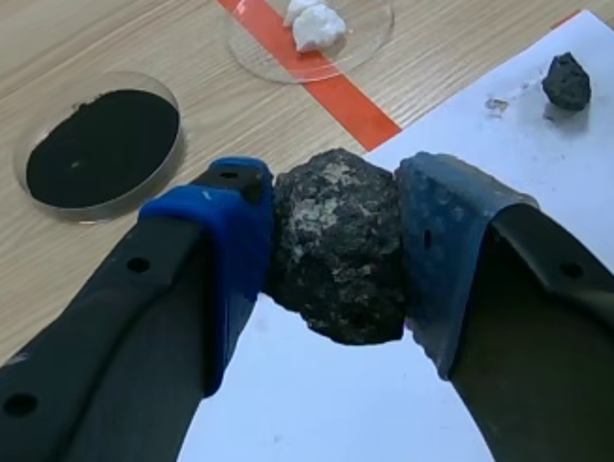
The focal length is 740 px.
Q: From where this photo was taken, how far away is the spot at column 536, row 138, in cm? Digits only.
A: 33.7
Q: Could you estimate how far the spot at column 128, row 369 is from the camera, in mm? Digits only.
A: 89
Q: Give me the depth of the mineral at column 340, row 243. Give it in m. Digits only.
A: 0.141
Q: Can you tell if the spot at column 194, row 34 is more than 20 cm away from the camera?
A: yes
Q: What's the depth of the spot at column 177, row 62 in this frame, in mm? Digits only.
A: 403
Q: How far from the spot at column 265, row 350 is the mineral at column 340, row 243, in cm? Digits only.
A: 16.9
